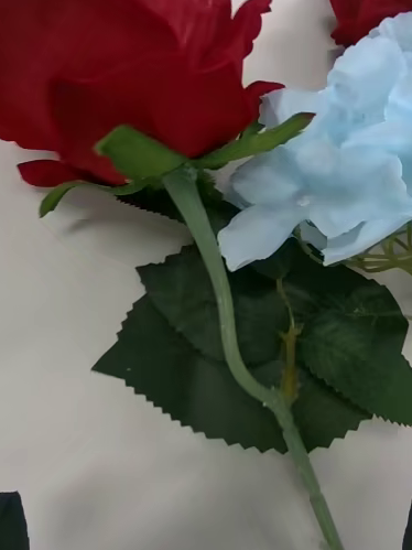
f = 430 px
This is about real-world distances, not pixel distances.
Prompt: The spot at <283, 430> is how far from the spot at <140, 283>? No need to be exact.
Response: ~7 centimeters.

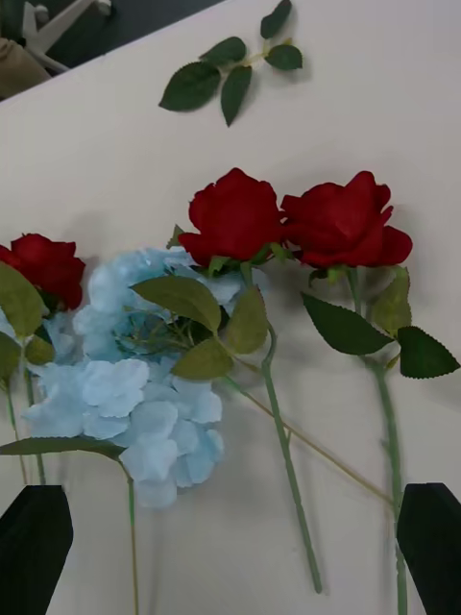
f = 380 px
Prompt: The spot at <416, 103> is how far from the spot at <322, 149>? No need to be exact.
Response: ~8 centimeters.

